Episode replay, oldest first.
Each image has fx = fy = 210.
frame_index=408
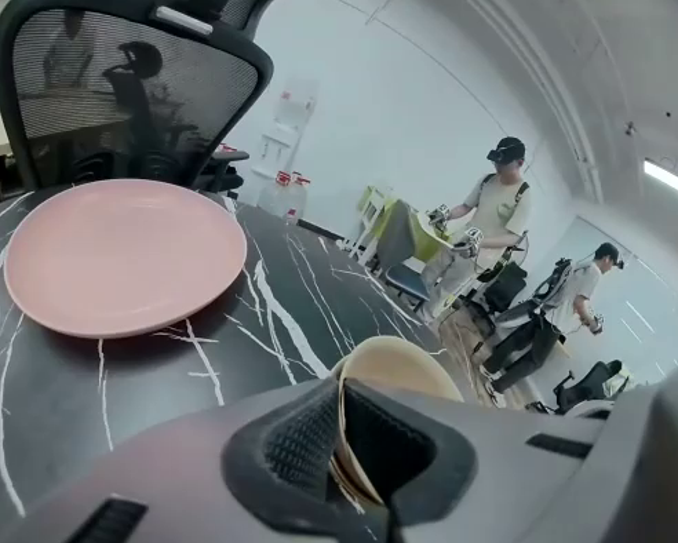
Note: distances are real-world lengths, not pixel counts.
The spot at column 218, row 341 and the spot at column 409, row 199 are 92.1 inches apart.
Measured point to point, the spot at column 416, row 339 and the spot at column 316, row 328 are 6.8 inches apart.
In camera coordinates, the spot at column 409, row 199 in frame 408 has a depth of 84.7 inches.
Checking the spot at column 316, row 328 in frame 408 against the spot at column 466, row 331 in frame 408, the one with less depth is the spot at column 316, row 328 in frame 408.
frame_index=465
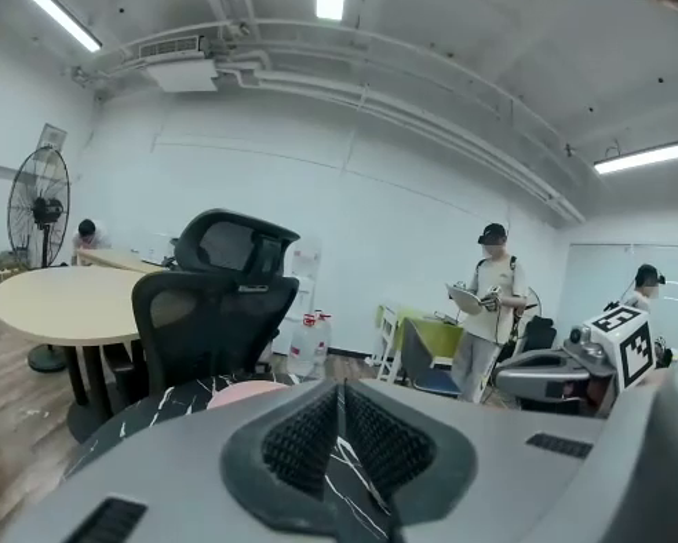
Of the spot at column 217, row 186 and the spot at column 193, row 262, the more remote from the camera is the spot at column 217, row 186.
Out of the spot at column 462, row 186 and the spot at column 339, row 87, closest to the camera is the spot at column 339, row 87.
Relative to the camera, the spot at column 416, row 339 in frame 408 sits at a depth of 12.0 inches.
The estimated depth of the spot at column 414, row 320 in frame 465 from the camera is 70.6 inches.
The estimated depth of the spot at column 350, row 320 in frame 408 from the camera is 10.5 inches.
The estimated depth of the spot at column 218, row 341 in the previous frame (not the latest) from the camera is 6.2 inches.
